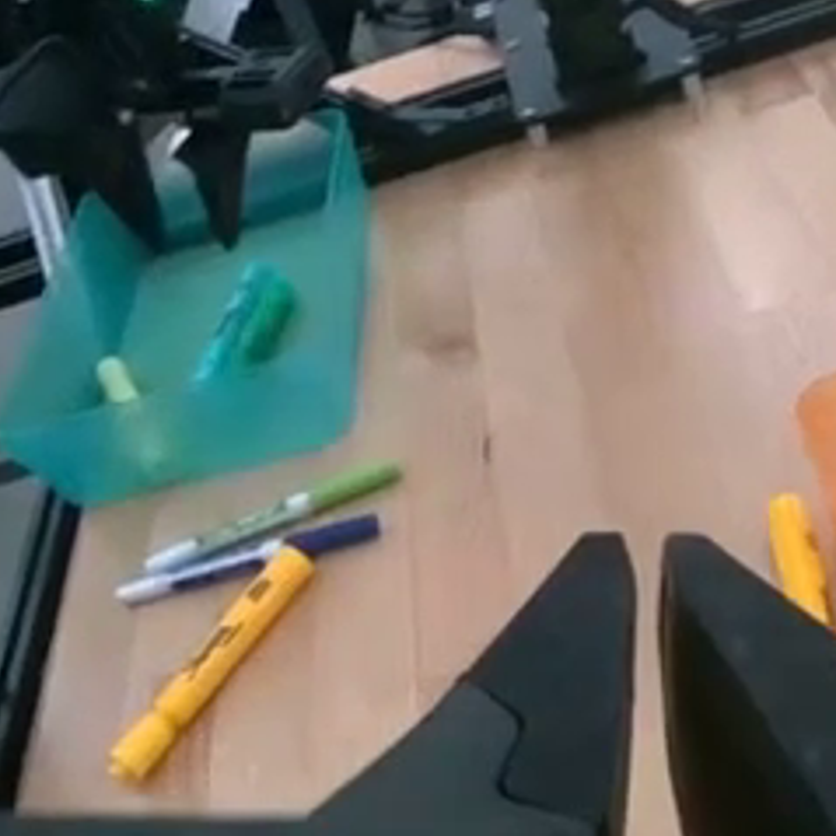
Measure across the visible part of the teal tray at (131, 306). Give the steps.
Actual size ≈ 20.5 cm
Edges: (18, 371), (366, 267)
Size in the image = √((366 − 18)² + (371 − 267)²) = 363 px
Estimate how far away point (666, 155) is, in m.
0.713
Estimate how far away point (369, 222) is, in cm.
75.1
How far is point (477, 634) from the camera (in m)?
0.493
